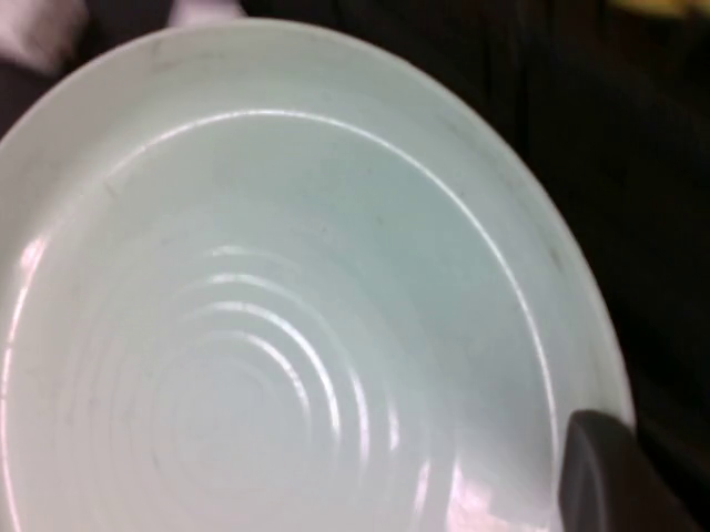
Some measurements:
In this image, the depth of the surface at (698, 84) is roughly 319 millimetres.
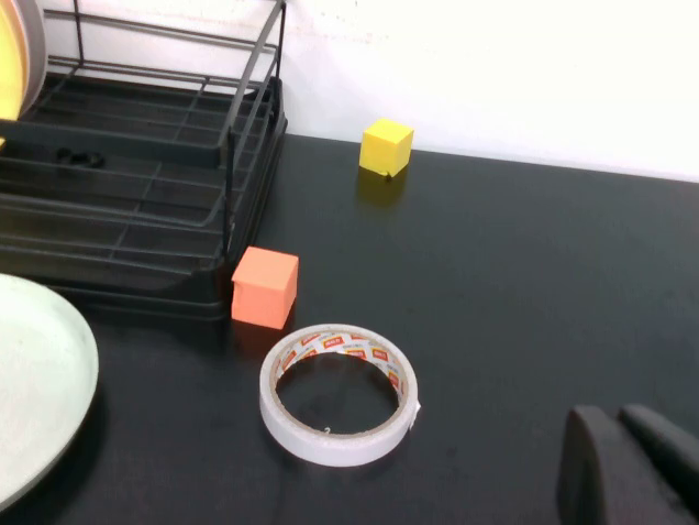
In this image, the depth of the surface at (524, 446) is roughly 410 millimetres.
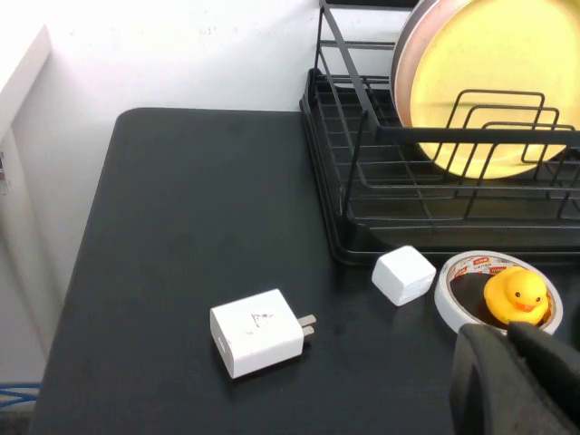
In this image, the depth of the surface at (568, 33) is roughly 518 millimetres.
